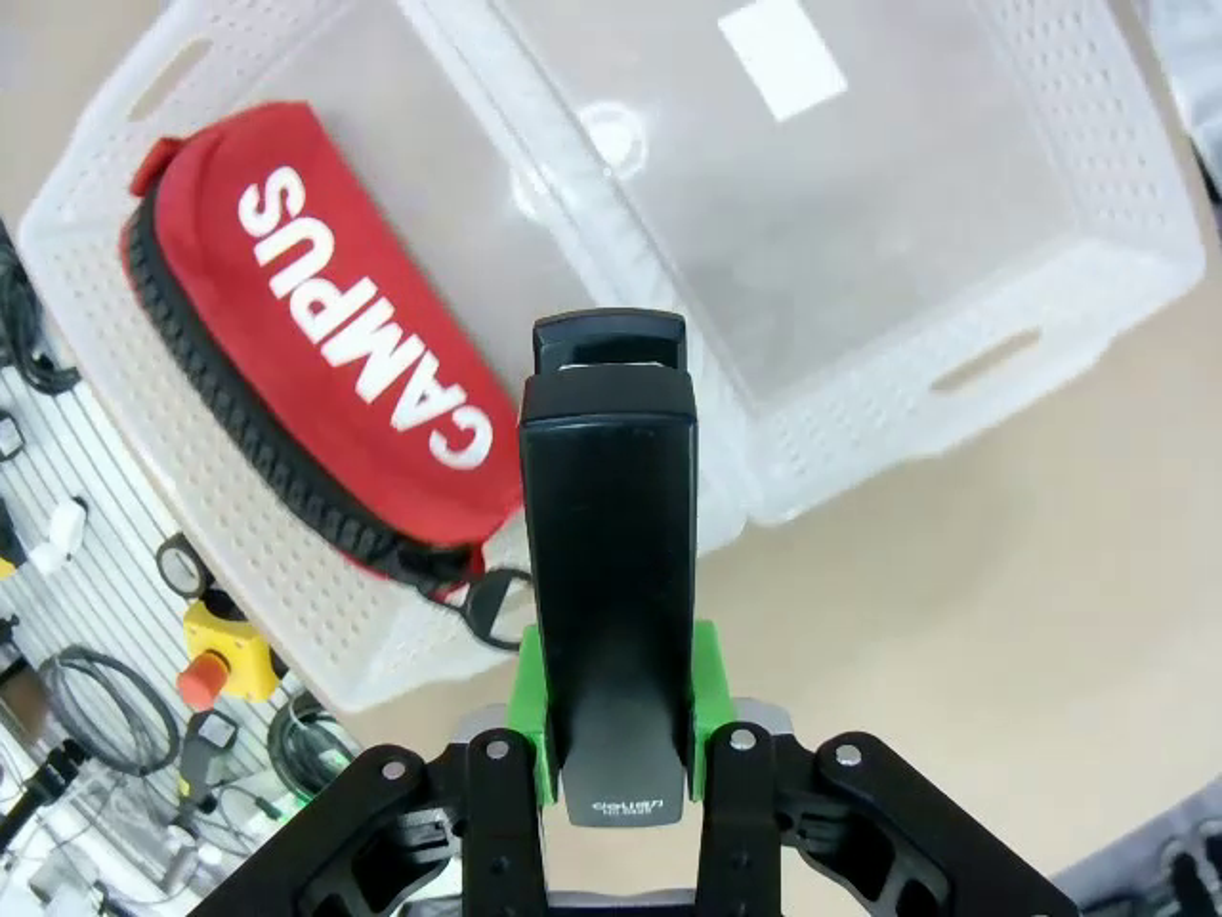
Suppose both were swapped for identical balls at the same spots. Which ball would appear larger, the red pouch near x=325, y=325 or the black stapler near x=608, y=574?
The black stapler

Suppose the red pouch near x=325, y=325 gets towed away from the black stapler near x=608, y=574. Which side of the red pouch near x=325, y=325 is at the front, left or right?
Left

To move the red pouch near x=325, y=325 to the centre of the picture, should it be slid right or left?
Right

